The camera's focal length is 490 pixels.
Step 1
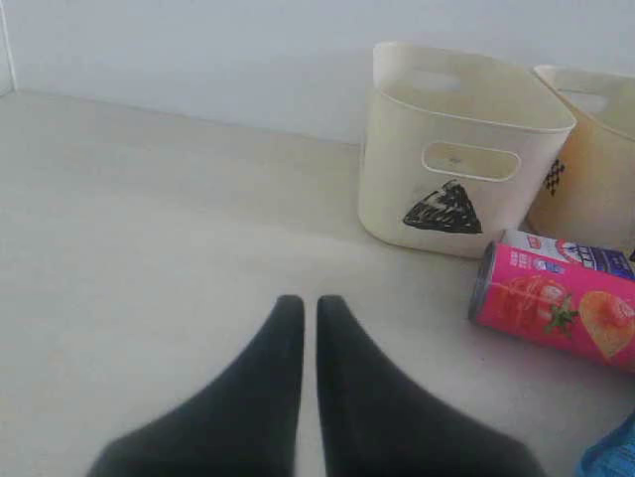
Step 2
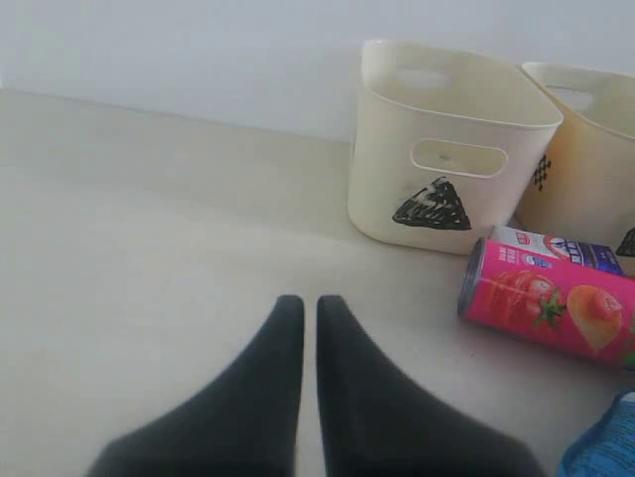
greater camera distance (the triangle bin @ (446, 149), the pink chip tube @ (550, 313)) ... triangle bin
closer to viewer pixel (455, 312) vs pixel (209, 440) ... pixel (209, 440)
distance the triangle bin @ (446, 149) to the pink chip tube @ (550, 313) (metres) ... 0.15
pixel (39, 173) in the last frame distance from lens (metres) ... 0.50
